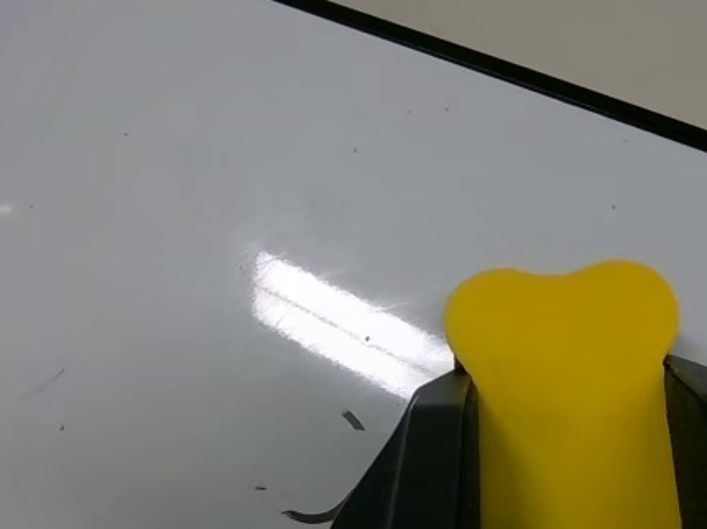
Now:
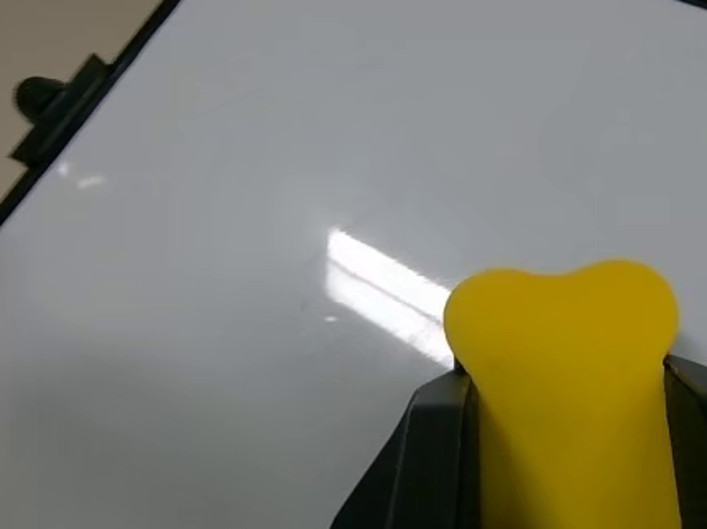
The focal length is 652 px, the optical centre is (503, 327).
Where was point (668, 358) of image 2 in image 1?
on the gripper
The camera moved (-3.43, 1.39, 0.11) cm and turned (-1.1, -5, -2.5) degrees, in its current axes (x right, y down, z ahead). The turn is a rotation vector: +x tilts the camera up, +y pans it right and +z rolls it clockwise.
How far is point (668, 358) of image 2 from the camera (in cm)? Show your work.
In image 1: it moves with the camera, so can't triangulate
Estimated depth ≈ 9.9 cm
